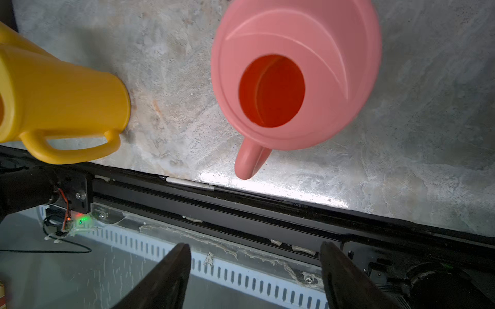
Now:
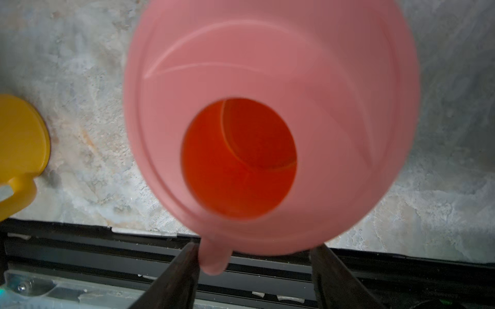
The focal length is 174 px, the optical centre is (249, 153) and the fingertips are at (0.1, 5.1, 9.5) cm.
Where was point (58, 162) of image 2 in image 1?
[134, 124]
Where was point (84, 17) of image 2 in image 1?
[163, 16]
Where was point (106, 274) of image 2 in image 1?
[160, 213]
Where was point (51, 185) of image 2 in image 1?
[128, 140]
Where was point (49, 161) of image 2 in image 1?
[128, 123]
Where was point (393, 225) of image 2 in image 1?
[400, 193]
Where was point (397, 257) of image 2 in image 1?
[403, 223]
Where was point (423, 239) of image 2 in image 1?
[429, 208]
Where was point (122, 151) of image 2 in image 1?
[180, 117]
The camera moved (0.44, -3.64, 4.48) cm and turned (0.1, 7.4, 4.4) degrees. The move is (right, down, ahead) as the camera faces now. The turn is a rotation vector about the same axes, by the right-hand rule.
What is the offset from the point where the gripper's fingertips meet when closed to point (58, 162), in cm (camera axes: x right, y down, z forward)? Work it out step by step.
In image 1: (134, 124)
Lens distortion: small
Without the rotation = (134, 124) rotated by (-0.1, -7.4, -4.4) degrees = (96, 132)
Parallax in x = 96 − 58 = 38 px
Pixels from centre = 96 − 249 = -153 px
Depth = (focal length × move right − pixels from centre × move ahead) ÷ parallax = (174 × 0.44 − (-153) × 4.48) ÷ 38 = (76.56 − (-685.44)) ÷ 38 = 762 ÷ 38 = 20.1 cm
Right of the camera = (x − centre x) × depth ÷ focal length = (58 − 249) × 20.1 ÷ 174 = -22.1 cm
Down from the camera = (y − centre y) × depth ÷ focal length = (162 − 153) × 20.1 ÷ 174 = 1.0 cm
From the fingertips = (right, down, depth) − fingertips = (-22.1, 1.0, 20.1) − (0.1, 5.1, 9.5) = (-22.2, -4.1, 10.6) cm
If I closed now, would that point be between the fingertips? no
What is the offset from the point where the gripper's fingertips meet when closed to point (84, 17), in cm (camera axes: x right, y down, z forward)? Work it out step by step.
In image 1: (163, 16)
Lens distortion: small
Without the rotation = (163, 16) rotated by (-0.1, -7.4, -4.4) degrees = (122, 14)
Parallax in x = 122 − 84 = 38 px
Pixels from centre = 122 − 249 = -127 px
Depth = (focal length × move right − pixels from centre × move ahead) ÷ parallax = (174 × 0.44 − (-127) × 4.48) ÷ 38 = (76.56 − (-568.96)) ÷ 38 = 645.52 ÷ 38 = 17.0 cm
Right of the camera ≈ -16.3 cm
Down from the camera ≈ -12.4 cm
From the fingertips = (right, down, depth) − fingertips = (-16.3, -12.4, 17.0) − (0.1, 5.1, 9.5) = (-16.4, -17.5, 7.5) cm
If I closed now, would that point be between the fingertips? no
